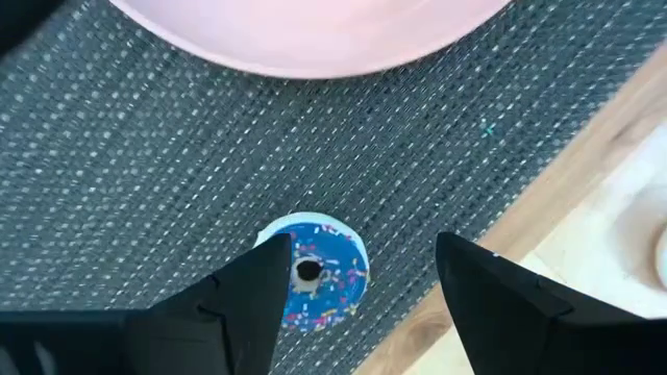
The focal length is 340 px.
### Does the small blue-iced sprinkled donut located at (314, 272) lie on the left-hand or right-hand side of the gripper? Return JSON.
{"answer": "left"}

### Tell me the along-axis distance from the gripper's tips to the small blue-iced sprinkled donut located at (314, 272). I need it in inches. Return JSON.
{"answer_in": 0.8}

